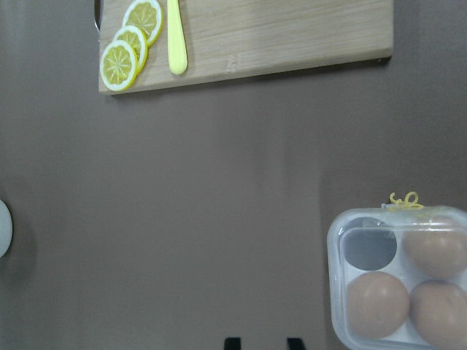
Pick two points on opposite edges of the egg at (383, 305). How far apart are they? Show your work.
Actual size ≈ 4.0 cm
Edges: (347, 305), (408, 305)
Apparent size = 408 − 347 = 61 px
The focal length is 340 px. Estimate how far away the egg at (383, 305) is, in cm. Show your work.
Depth = focal length × actual size ÷ apparent size = 340 × 4.0 ÷ 61 = 22.3 cm
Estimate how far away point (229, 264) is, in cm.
34.8
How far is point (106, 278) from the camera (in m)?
0.43
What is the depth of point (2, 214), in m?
0.51
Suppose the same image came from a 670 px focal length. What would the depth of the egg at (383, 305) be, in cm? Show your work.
Depth = focal length × actual size ÷ apparent size = 670 × 4.0 ÷ 61 = 43.9 cm
